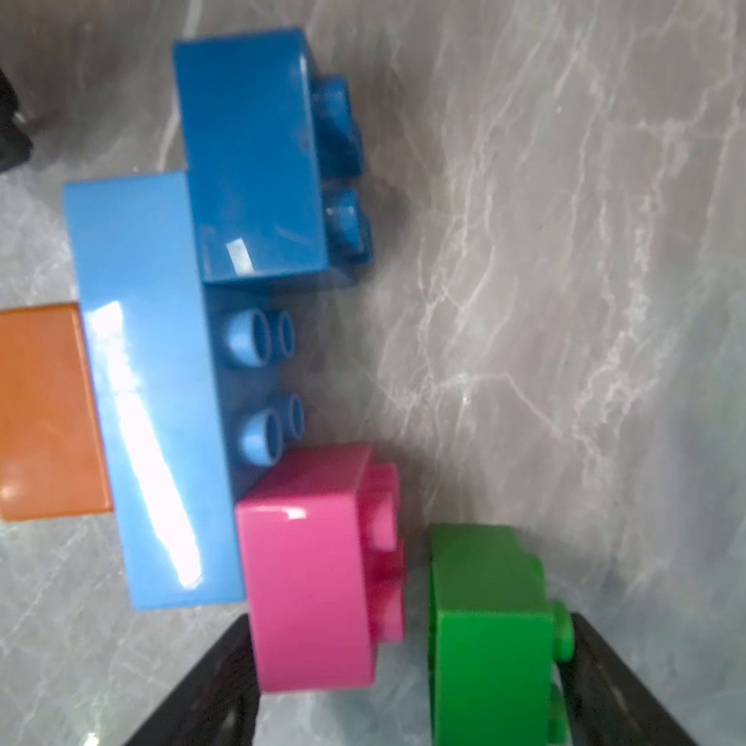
Looking at this photo, what's the depth of the orange brick at (35, 410)? Measure in mm. No need to be exact. Reply in plain English. -> From where the picture was taken, the orange brick at (35, 410) is about 71 mm away.
Range to the dark-blue brick at (247, 157)? Measure in mm. No need to be exact. Reply in plain English. -> Along the camera's viewing axis, the dark-blue brick at (247, 157) is 65 mm out.
The pink brick at (312, 567) is how far from the camera? Measure in mm. No need to be exact. Reply in plain English. -> The distance between the lens and the pink brick at (312, 567) is 72 mm.
The pink brick at (312, 567): lateral and vertical shift needed to align the TCP? Measure in mm. No need to be exact. Reply in plain English. -> Relative to where the gripper currently aims, the pink brick at (312, 567) lies 17 mm left and 31 mm up.
Tell me which is closer to the gripper: the green brick at (485, 648) or the light-blue brick at (149, 389). Reply in plain English. -> Between the light-blue brick at (149, 389) and the green brick at (485, 648), the end-of-arm tool is nearest to the green brick.
tell me up or down in the wrist image to point at the dark-blue brick at (247, 157)
Reply in plain English. -> For the fingers to point right at the dark-blue brick at (247, 157), the wrist-cam view says move up.
Left or right of the gripper: the orange brick at (35, 410)? Reply in plain English. -> To line up with the orange brick at (35, 410), the gripper must shift left.
